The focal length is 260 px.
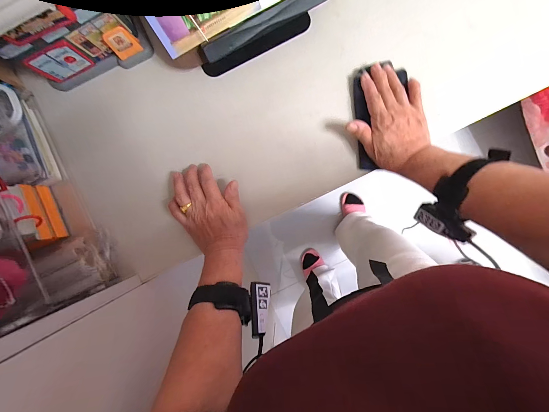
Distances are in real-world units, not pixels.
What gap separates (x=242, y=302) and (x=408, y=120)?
0.339 m

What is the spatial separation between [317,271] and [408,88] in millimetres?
815

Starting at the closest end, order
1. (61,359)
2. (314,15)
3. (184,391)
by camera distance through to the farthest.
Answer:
1. (184,391)
2. (61,359)
3. (314,15)

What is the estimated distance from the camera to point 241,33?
366 millimetres

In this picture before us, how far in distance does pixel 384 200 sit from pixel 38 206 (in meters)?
1.103

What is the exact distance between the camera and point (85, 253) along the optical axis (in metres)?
0.377

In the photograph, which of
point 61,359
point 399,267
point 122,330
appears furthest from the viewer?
point 399,267

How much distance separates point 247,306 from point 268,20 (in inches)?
15.89

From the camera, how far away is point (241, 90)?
411 mm

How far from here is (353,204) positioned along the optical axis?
113.8 centimetres

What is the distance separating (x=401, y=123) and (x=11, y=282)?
52.3 centimetres

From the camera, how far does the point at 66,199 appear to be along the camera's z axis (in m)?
0.424

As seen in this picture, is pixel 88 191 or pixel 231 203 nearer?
pixel 231 203

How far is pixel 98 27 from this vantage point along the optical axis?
353 mm

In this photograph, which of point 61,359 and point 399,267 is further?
point 399,267

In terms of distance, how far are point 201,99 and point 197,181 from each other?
5.95 inches

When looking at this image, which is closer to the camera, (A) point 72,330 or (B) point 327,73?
(A) point 72,330

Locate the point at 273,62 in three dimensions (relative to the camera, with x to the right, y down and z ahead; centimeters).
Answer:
(-0.2, -22.1, 39.3)

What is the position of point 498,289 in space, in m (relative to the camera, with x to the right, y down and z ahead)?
(0.129, 0.048, 0.147)

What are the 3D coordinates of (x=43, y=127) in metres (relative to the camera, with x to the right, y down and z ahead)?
(-0.381, -0.130, 0.421)

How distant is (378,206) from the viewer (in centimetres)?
112.4

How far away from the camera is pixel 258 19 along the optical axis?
1.206 feet

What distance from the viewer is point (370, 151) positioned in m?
0.373
